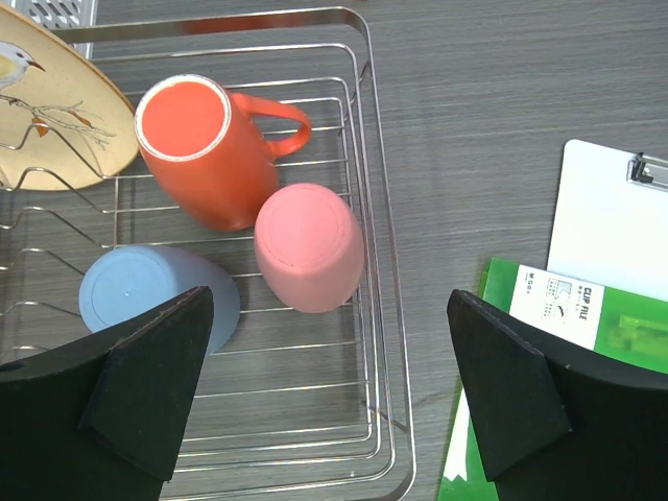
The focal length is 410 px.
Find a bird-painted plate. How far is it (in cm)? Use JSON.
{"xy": [54, 93], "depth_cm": 26.5}
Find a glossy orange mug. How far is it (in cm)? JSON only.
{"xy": [205, 150], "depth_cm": 23.0}
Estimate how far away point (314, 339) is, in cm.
33.5
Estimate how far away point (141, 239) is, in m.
0.35
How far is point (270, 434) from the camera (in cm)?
32.0
